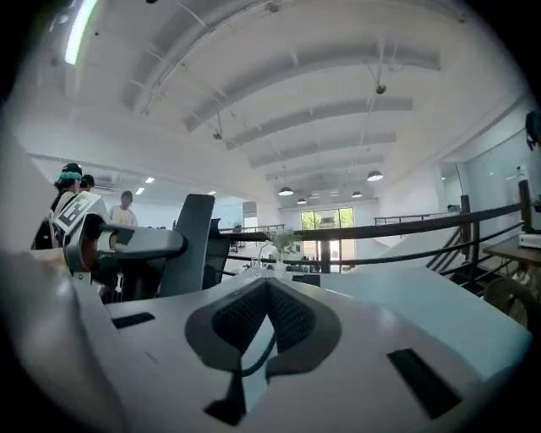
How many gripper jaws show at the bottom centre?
Two
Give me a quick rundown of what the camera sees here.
It's a wide fisheye view of a bright white indoor space with an arched, beamed ceiling and hanging lamps. A pale tabletop with dark gripper jaws fills the foreground, and a grey robot arm sits to the left with people behind it. Dark railings run across the middle and right, with bright windows at the back.
Going by depth from the camera, is the point at 281,234 the nearer one relative to the point at 225,164?
yes
What depth does the camera see the point at 190,246 at? I need it in metres. Reply in plain English.
Along the camera's viewing axis, the point at 190,246 is 0.14 m out.
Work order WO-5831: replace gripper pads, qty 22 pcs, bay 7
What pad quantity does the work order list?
22 pcs
Range to the point at 272,169? I need it in metres. Reply in plain English.
The point at 272,169 is at a depth of 5.29 m.
By what amount is the point at 340,124 deeper than the point at 379,234? I need it in metres. Reply in plain English.
The depth gap between the point at 379,234 and the farther point at 340,124 is 2.12 m.
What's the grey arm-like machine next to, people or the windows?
It's next to the people on the left side of the view.
